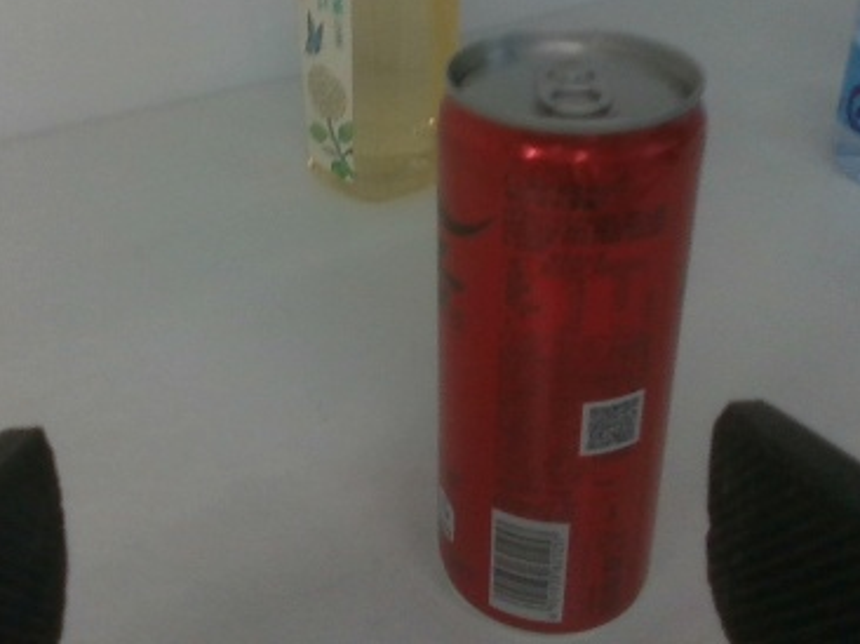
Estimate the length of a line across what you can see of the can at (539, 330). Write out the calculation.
Physical size ≈ 5.2 cm
Edge pixels: (440, 328), (678, 335)
Size in pixels = √((678 - 440)² + (335 - 328)²) = 238 px
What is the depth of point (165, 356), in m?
0.39
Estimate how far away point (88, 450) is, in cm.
34.4
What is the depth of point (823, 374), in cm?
36.6
